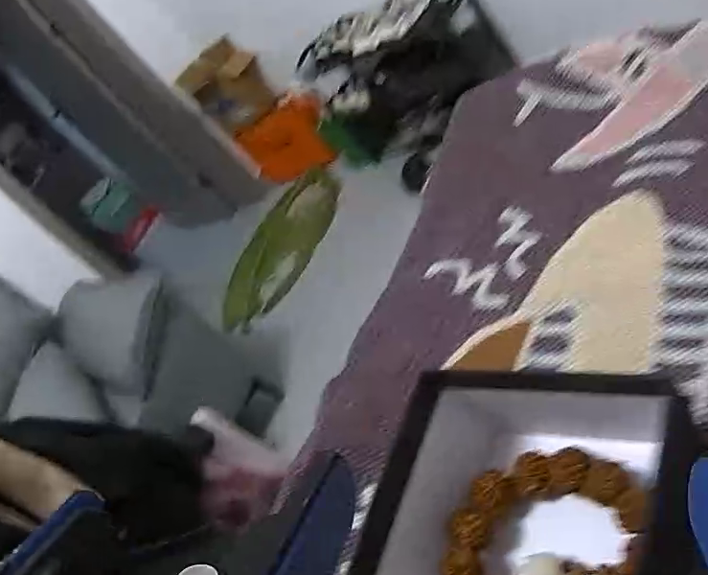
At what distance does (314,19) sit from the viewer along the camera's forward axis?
79.17 inches

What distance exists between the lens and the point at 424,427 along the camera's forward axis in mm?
226

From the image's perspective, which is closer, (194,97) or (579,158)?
(579,158)

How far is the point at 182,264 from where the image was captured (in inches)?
119.04

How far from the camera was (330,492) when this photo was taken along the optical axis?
10.6 cm

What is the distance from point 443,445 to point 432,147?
1777 mm

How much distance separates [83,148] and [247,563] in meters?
3.740

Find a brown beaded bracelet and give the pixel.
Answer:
(544, 561)

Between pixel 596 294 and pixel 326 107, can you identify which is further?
pixel 326 107

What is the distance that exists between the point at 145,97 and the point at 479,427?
8.550 ft

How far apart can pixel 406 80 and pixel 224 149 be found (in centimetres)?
114.2

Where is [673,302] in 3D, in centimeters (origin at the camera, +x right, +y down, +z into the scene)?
(13.9, 0.6, 23.3)

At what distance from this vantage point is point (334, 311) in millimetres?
1789

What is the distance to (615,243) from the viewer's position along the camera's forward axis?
0.276 meters

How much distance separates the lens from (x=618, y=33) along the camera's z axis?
1.521 m

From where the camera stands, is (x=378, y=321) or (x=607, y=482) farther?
(x=378, y=321)

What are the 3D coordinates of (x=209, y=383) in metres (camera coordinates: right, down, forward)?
(-0.388, 0.243, 1.512)

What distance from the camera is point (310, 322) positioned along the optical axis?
6.063ft
